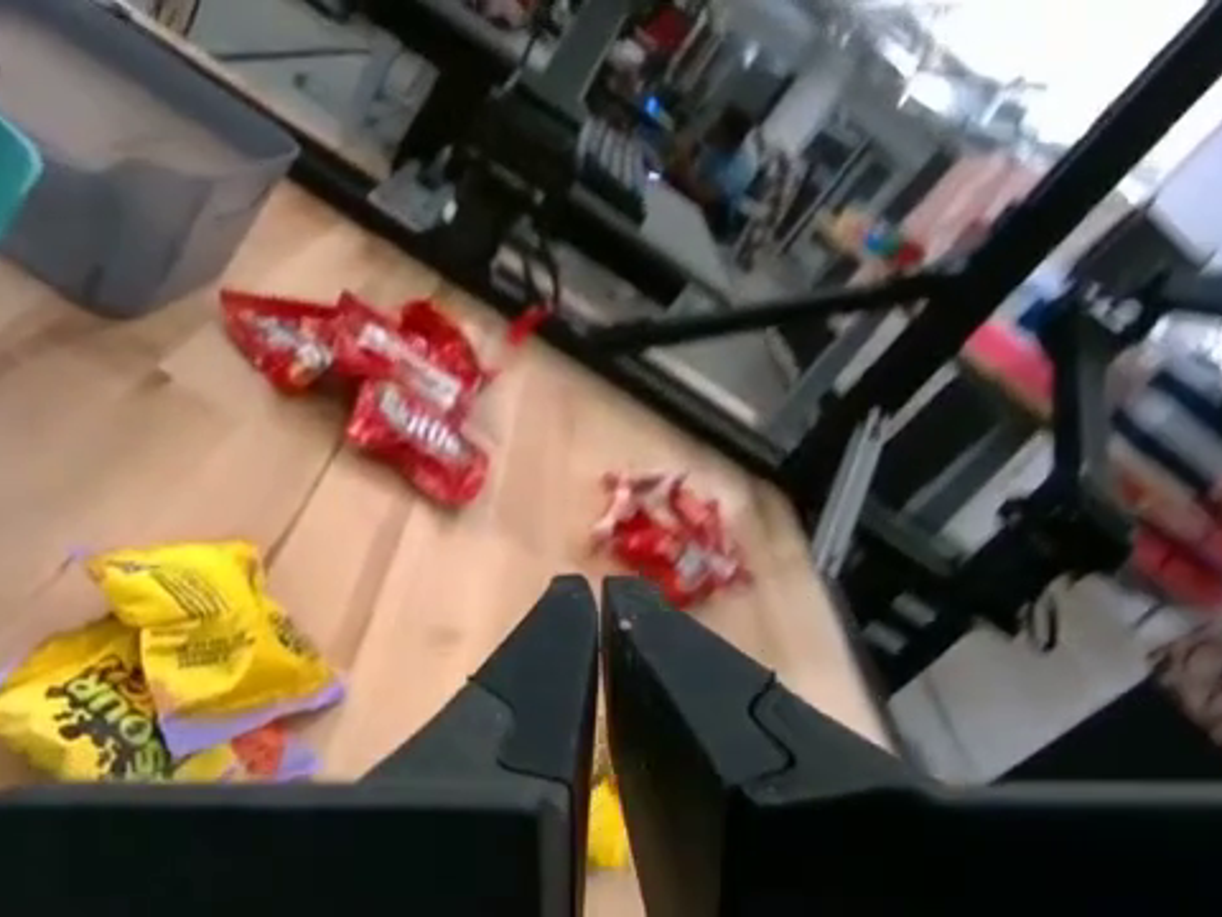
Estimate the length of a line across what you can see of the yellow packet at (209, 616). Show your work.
True size ≈ 6.1 cm
Opposite edges: (176, 545), (260, 725)
Size in the image = √((260 − 176)² + (725 − 545)²) = 199 px
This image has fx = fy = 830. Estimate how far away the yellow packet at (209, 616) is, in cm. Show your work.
Depth = focal length × true size ÷ size in the image = 830 × 6.1 ÷ 199 = 25.4 cm
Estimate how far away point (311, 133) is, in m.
0.709
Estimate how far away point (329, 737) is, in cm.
27.0
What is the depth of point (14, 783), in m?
0.205
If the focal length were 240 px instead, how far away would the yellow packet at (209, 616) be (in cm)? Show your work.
Depth = focal length × true size ÷ size in the image = 240 × 6.1 ÷ 199 = 7.4 cm
